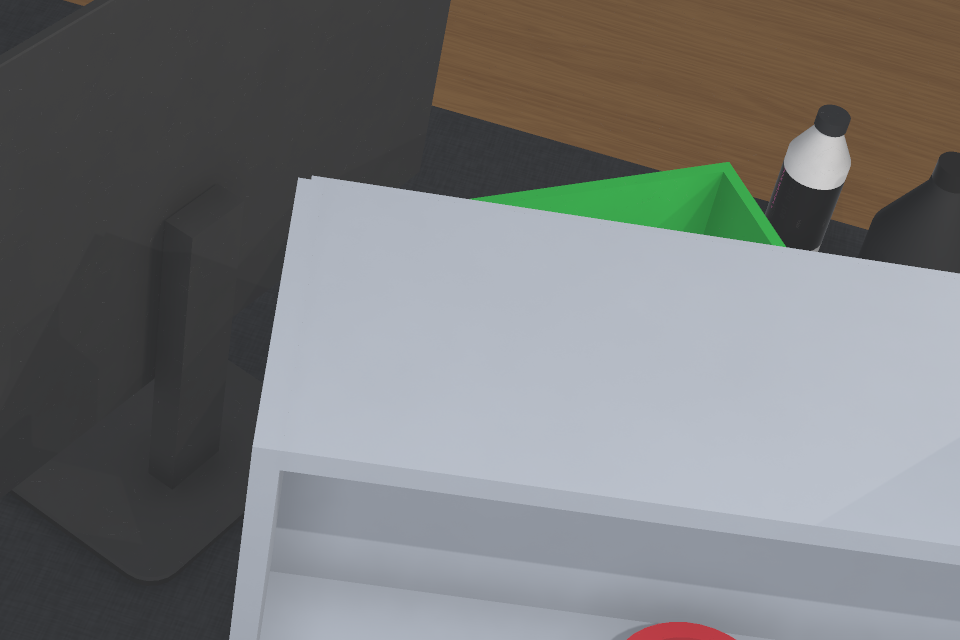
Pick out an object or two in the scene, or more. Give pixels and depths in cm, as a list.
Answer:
- bottle [811,181]: 182.2 cm

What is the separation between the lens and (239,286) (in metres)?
1.546

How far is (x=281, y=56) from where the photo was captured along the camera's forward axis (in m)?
1.411

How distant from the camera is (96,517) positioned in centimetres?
154.1

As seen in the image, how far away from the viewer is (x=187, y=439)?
1547 millimetres

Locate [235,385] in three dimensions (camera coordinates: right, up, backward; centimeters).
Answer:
(-20.1, -5.4, -166.0)

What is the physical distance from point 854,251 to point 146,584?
777mm

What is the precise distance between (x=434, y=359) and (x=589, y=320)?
7.9 centimetres

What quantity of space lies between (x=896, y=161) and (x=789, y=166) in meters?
1.502

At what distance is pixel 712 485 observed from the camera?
85.2 cm

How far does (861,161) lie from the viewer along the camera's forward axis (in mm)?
3262

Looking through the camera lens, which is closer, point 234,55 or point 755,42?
point 234,55

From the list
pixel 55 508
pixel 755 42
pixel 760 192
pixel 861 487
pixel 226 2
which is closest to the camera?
pixel 861 487

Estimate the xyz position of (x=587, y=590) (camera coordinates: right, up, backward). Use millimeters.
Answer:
(62, -155, -1155)

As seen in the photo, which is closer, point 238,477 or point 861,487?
point 861,487

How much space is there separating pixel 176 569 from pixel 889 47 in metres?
2.290

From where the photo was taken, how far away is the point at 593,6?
3.446 m

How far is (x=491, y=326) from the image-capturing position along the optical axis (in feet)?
2.947
